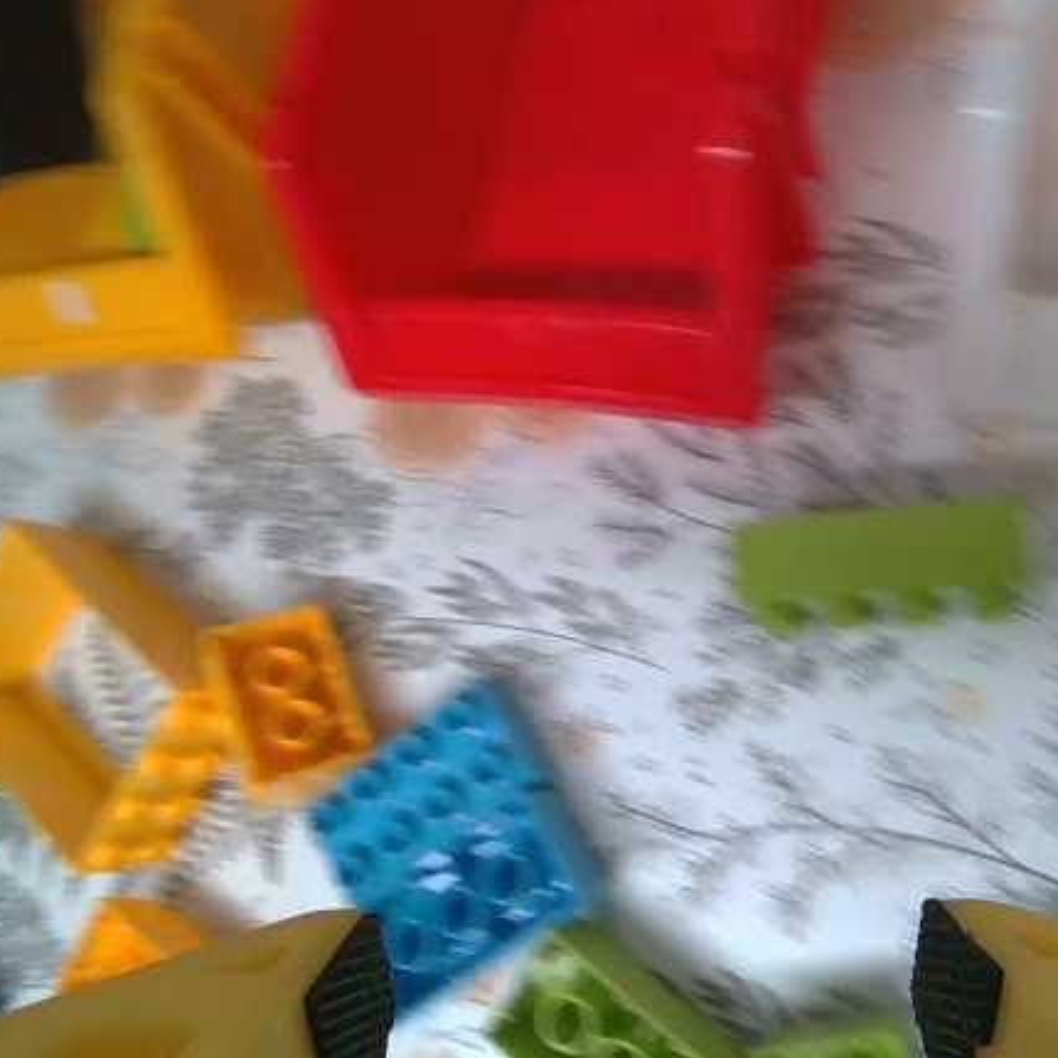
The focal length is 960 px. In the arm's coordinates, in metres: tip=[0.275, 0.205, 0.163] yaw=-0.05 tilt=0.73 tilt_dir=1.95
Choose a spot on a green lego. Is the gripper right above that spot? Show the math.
Green lego: pixel (859, 567)
Going straight down, the gripper lands at: (866, 855)
Offset right in the image ≈ 0.008 m
Offset up in the image ≈ 0.062 m
Image right, in the arm's axes = (cos(yaw), sin(yaw)) = (cos(-0.05), sin(-0.05)) = (0.999, -0.050)
Image up, in the arm's axes = (-sin(yaw), cos(yaw)) = (0.050, 0.999)
Move = offset right × image right + offset up × image up = 0.008 × (0.999, -0.050) + 0.062 × (0.050, 0.999) = (0.011, 0.062) m
Goal = tip + move = (0.275, 0.205) + (0.011, 0.062) = (0.286, 0.267) m
Distance to move = √(0.011² + 0.062²) = 0.063 m
Lined up (within 0.02 m)? 0.063 ≥ 0.02, so no
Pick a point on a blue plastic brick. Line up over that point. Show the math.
Blue plastic brick: pixel (449, 832)
Going straight down, the gripper lands at: (866, 855)
Offset right in the image ≈ -0.101 m
Offset up in the image ≈ 0.007 m
Image right, in the arm's axes = (cos(yaw), sin(yaw)) = (cos(-0.05), sin(-0.05)) = (0.999, -0.050)
Image up, in the arm's axes = (-sin(yaw), cos(yaw)) = (0.050, 0.999)
Move = offset right × image right + offset up × image up = -0.101 × (0.999, -0.050) + 0.007 × (0.050, 0.999) = (-0.101, 0.012) m
Goal = tip + move = (0.275, 0.205) + (-0.101, 0.012) = (0.174, 0.217) m
Distance to move = √((-0.101)² + 0.012²) = 0.102 m
Lined up before moving (within 0.02 m)? 0.102 ≥ 0.02, so no
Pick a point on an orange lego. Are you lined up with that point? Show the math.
Orange lego: pixel (279, 682)
Going straight down, the gripper lands at: (866, 855)
Offset right in the image ≈ -0.154 m
Offset up in the image ≈ 0.047 m
Image right, in the arm's axes = (cos(yaw), sin(yaw)) = (cos(-0.05), sin(-0.05)) = (0.999, -0.050)
Image up, in the arm's axes = (-sin(yaw), cos(yaw)) = (0.050, 0.999)
Move = offset right × image right + offset up × image up = -0.154 × (0.999, -0.050) + 0.047 × (0.050, 0.999) = (-0.151, 0.055) m
Goal = tip + move = (0.275, 0.205) + (-0.151, 0.055) = (0.124, 0.260) m
Distance to move = √((-0.151)² + 0.055²) = 0.161 m
Lined up (within 0.02 m)? 0.161 ≥ 0.02, so no
